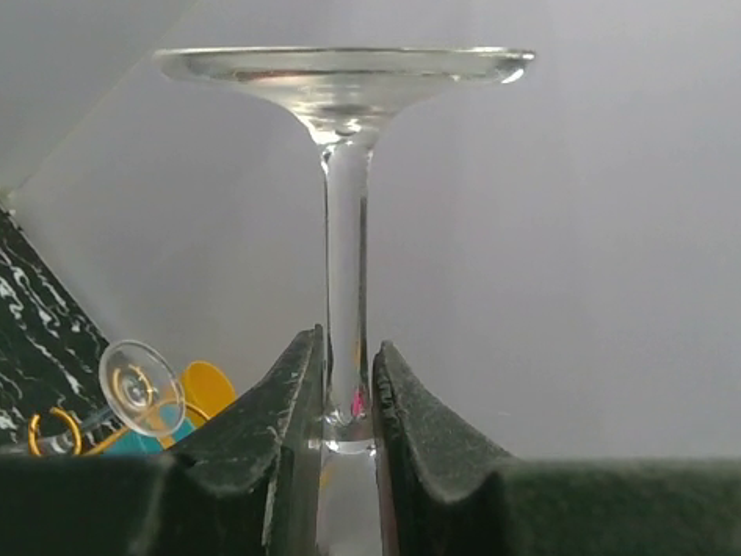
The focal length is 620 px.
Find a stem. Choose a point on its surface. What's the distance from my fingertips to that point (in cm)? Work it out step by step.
Where the fingertips would meet: pixel (347, 348), depth ≈ 14.9 cm
Stem: pixel (343, 157), depth ≈ 12.6 cm
Ahead = object depth − fingertip depth = 12.6 − 14.9 = -2.3 cm
Right of the fingertips ≈ 0.0 cm
Down from the fingertips ≈ -4.2 cm
Distance = √(ahead² + right² + down²) = √((-2.3)² + 0.0² + (-4.2)²) = 4.8 cm
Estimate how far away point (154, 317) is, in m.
0.948
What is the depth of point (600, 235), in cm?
76.5
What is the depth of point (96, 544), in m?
0.031
